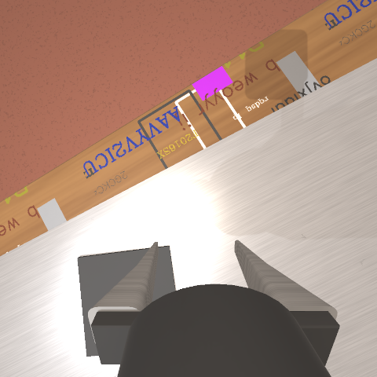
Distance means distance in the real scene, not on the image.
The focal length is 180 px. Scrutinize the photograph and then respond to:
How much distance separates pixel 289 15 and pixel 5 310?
1.458m

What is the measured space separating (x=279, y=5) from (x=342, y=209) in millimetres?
1275

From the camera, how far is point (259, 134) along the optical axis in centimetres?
18.7

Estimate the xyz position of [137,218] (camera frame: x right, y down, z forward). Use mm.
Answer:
(-54, 32, 177)

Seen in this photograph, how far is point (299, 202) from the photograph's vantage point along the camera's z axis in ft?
0.601

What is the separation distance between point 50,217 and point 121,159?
9.9 cm

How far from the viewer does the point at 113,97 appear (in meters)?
0.908

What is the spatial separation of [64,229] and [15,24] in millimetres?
1500

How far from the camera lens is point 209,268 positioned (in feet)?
0.578

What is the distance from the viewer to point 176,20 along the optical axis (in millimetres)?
948

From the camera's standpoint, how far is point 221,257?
177 mm

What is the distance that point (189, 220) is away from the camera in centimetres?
17.9

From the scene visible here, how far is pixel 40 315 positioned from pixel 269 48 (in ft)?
1.192

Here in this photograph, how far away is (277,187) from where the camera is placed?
0.602 feet

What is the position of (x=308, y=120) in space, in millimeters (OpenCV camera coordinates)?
(118, -67, 189)

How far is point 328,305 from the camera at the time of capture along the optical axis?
0.070 meters

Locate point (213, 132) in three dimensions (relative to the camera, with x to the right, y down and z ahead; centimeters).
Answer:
(2.3, -5.7, 18.7)
